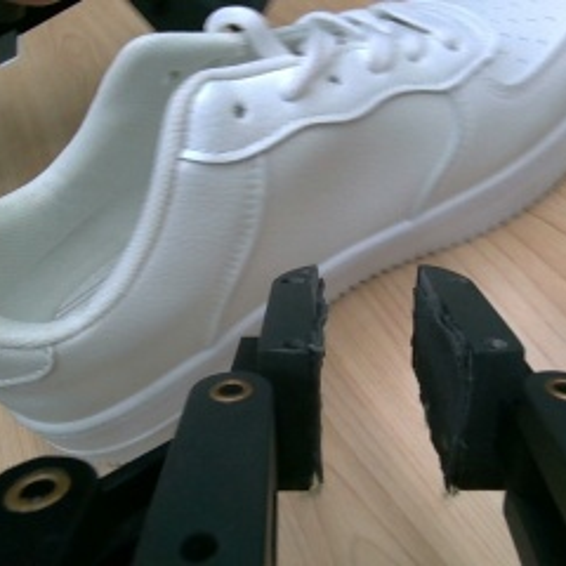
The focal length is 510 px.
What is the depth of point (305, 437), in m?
0.081
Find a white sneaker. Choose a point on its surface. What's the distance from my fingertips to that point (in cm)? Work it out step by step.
Where the fingertips would meet: pixel (366, 321), depth: about 11.2 cm
White sneaker: pixel (333, 142), depth: about 14.3 cm
Forward = object depth - fingertip depth = 14.3 - 11.2 = 3.1 cm
Right of the fingertips: about -0.7 cm
Down from the fingertips: about -4.8 cm
Total distance = sqrt(forward^2 + right^2 + down^2) = sqrt(3.1^2 + (-0.7)^2 + (-4.8)^2) = 5.8 cm
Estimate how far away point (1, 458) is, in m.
0.208
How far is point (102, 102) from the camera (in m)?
0.160
